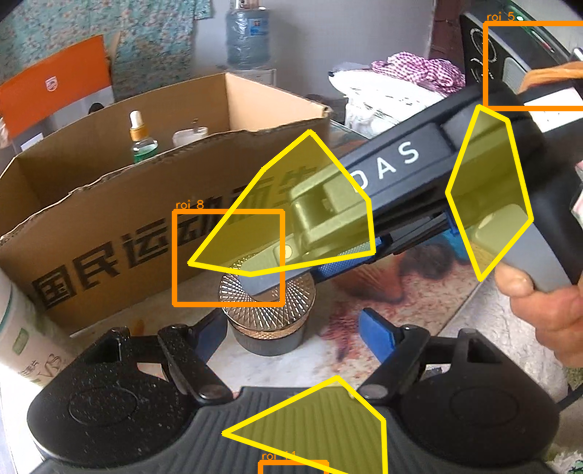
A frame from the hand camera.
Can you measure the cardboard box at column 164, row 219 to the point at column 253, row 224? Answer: 7.8 centimeters
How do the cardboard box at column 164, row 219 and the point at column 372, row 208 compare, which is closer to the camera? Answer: the point at column 372, row 208
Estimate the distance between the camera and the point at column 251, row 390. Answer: 6.2 centimeters
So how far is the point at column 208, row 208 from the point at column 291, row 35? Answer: 194.0 centimeters
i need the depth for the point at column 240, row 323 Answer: 14.1 centimeters
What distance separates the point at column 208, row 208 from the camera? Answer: 18.4 centimeters
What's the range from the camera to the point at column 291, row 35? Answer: 145.4 centimeters
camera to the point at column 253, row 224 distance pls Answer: 22.4 centimeters
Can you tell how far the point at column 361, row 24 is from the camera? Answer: 159.6 centimeters
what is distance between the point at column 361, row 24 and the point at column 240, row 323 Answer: 245.7 centimeters
